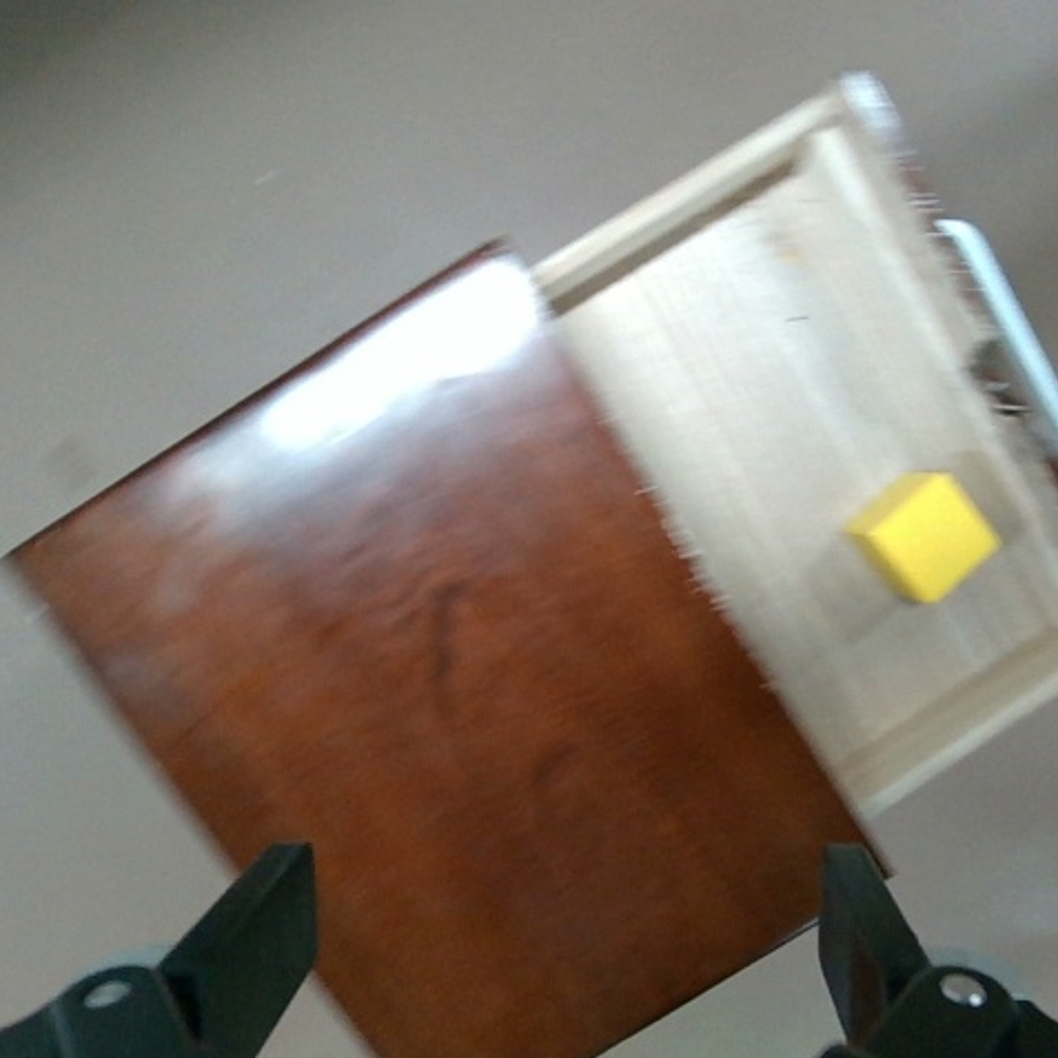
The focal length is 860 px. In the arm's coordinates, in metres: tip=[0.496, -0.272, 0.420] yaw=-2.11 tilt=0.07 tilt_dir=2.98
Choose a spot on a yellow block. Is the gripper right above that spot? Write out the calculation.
Yellow block: pixel (923, 533)
Spot straight below the gripper: (587, 607)
Offset right in the picture ≈ 0.173 m
Offset up in the picture ≈ 0.020 m
Picture right, in the arm's axes = (cos(yaw), sin(yaw)) = (cos(-2.11), sin(-2.11)) = (-0.513, -0.858)
Picture up, in the arm's axes = (-sin(yaw), cos(yaw)) = (0.858, -0.513)
Move = offset right × picture right + offset up × picture up = 0.173 × (-0.513, -0.858) + 0.020 × (0.858, -0.513) = (-0.072, -0.159) m
New position = tip + move = (0.496, -0.272) + (-0.072, -0.159) = (0.424, -0.431) m
Distance to move = √((-0.072)² + (-0.159)²) = 0.175 m
Lined up (within 0.02 m)? 0.175 ≥ 0.02, so no
